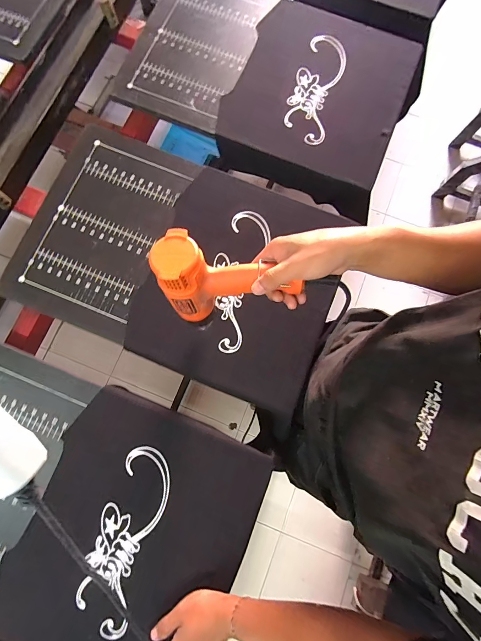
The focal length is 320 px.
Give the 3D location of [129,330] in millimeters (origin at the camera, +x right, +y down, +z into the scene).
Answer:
(-213, 20, 581)

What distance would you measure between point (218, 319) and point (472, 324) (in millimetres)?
396

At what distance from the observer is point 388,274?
39.5 cm

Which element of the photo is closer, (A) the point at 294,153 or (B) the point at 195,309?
(B) the point at 195,309

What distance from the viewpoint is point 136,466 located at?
1.746ft

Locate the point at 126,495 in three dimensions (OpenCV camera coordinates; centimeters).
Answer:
(-19.6, 29.7, 52.2)

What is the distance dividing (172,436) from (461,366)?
0.45m

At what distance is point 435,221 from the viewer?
6.101ft

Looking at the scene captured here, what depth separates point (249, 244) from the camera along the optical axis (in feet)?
2.05

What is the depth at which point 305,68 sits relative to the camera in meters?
0.73

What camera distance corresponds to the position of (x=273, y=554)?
4.330 ft

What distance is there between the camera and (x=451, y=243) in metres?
0.37

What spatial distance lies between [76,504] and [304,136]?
83.1cm

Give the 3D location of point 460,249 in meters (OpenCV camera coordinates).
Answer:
(0.245, -0.079, 0.374)

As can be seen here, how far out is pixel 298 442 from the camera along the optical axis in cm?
58.6

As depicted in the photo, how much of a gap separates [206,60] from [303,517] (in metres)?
1.65

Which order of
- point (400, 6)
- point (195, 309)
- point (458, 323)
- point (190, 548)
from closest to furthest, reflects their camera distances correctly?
point (458, 323) → point (195, 309) → point (190, 548) → point (400, 6)

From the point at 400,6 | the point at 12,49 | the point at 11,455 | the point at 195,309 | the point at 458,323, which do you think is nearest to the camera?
the point at 11,455

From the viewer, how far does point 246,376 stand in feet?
1.90

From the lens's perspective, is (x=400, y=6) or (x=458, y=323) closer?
(x=458, y=323)

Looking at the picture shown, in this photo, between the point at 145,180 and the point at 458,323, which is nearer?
the point at 458,323

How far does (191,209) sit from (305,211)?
0.750 feet

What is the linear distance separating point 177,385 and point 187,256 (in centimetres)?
30.7
